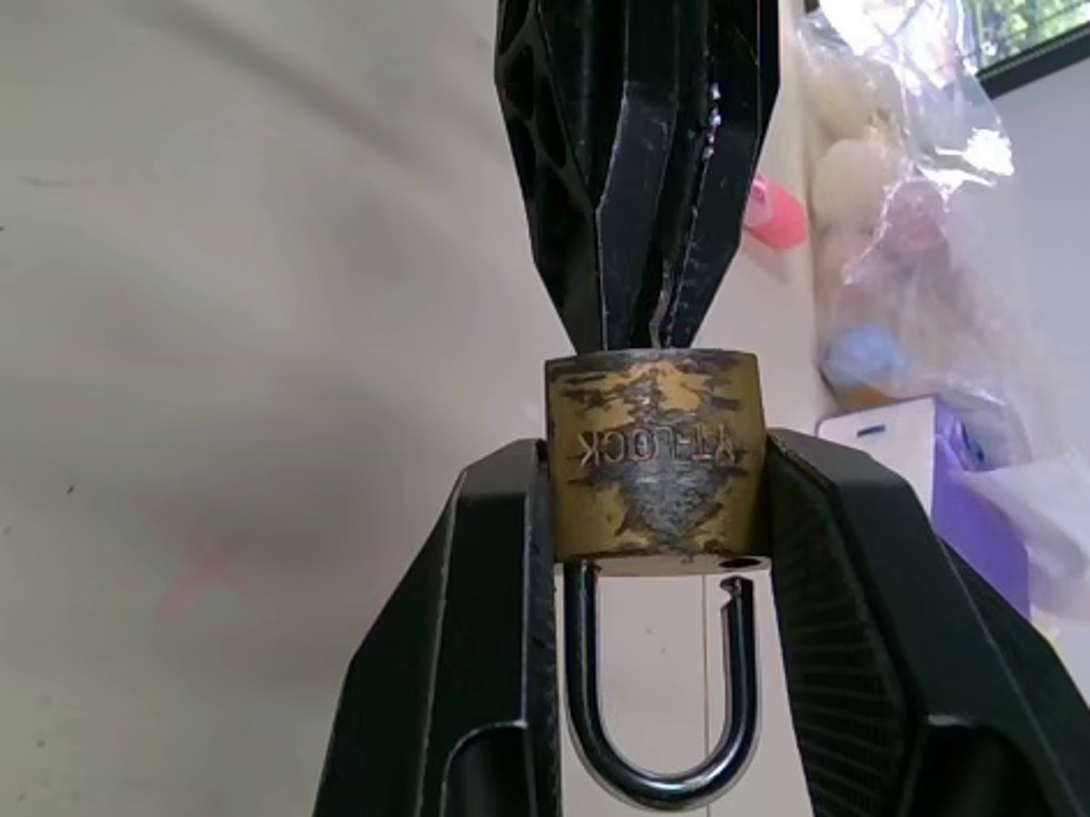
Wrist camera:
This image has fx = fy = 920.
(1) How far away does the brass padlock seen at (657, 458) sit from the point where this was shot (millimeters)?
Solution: I'd say 92 mm.
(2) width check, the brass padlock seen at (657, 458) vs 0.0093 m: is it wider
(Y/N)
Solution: Y
